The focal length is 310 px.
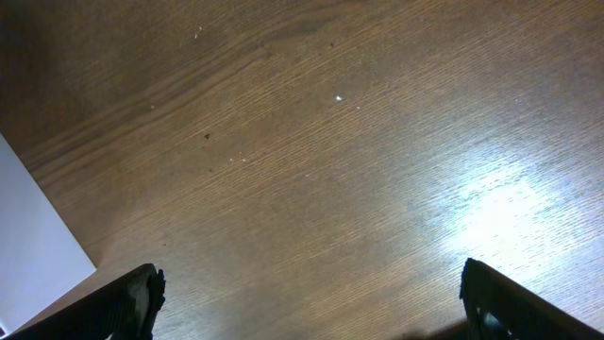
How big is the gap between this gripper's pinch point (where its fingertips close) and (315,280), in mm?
220

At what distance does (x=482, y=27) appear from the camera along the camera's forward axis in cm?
25.4

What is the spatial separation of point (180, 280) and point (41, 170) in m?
0.168

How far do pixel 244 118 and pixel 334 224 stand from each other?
128mm

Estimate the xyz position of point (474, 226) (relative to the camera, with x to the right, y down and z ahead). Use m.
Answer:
(0.164, 0.054, 0.286)

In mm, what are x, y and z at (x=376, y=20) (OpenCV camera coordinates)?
(64, -125, 256)

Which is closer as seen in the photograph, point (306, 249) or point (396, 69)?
point (396, 69)

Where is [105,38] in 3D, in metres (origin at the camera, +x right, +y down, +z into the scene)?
(-0.170, -0.114, 0.266)

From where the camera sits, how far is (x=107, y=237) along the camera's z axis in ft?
0.983

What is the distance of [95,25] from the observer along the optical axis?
26.4 cm

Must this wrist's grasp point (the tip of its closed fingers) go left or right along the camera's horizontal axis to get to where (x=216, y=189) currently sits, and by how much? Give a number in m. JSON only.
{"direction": "left", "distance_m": 0.077}

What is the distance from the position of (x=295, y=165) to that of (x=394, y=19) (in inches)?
5.91

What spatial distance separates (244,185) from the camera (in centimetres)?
28.5

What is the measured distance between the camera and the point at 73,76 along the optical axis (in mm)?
273

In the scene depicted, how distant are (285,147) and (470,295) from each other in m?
0.207

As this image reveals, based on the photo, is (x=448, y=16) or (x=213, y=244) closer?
(x=448, y=16)

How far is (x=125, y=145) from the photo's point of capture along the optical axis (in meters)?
0.282

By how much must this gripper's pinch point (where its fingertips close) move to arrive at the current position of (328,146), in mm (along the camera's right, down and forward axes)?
(27, -55, 181)

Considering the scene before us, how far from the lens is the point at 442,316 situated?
305mm

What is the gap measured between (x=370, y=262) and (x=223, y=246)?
0.471 ft

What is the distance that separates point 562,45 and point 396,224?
205mm

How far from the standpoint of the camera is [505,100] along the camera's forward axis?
26.4 cm

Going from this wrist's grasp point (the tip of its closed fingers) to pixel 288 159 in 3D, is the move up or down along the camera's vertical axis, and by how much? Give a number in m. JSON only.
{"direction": "up", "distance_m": 0.044}

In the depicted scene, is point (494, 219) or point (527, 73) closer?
point (527, 73)

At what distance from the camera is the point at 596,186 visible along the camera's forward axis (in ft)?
0.903
